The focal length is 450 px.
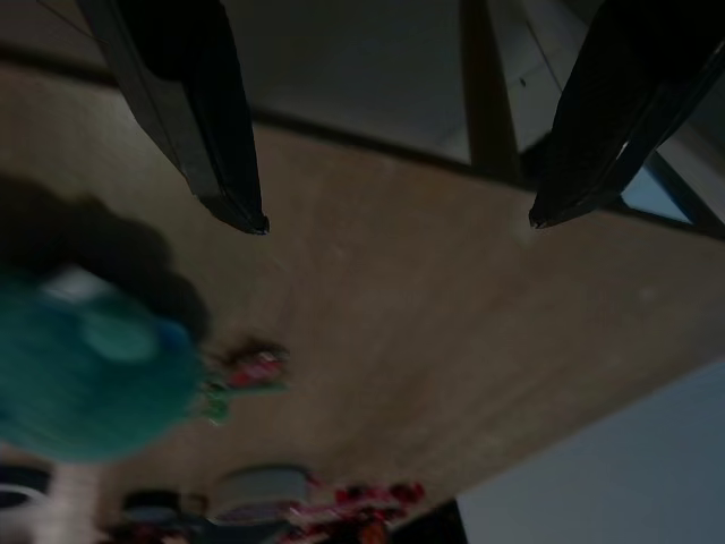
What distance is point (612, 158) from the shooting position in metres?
0.077

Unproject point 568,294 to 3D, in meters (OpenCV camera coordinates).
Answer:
(0.131, 0.010, 0.285)

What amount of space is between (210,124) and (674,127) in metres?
0.076

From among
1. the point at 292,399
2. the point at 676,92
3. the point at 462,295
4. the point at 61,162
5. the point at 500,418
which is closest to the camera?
the point at 676,92

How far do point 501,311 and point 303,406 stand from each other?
0.176m

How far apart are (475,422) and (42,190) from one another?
43.2 centimetres

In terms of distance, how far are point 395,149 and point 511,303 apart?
14.3cm

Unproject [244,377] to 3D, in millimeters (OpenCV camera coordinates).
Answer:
(-81, 68, 305)

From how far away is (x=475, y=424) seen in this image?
478 mm

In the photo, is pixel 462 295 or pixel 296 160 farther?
pixel 462 295

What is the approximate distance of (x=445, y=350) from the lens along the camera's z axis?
326 mm

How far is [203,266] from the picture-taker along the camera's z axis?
21.1 centimetres

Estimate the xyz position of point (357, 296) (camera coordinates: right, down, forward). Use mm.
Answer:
(-3, 10, 253)

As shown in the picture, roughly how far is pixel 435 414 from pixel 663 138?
390 mm

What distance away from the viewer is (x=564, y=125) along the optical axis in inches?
3.62

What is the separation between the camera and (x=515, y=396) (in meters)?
0.429

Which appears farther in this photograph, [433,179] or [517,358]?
[517,358]

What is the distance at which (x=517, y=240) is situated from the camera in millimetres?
233

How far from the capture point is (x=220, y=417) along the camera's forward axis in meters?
0.346

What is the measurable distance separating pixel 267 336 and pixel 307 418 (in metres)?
0.145

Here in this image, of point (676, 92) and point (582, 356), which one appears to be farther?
point (582, 356)

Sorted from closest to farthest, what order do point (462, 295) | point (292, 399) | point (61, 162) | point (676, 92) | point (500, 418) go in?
point (676, 92)
point (61, 162)
point (462, 295)
point (292, 399)
point (500, 418)

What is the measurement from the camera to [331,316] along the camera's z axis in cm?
26.6
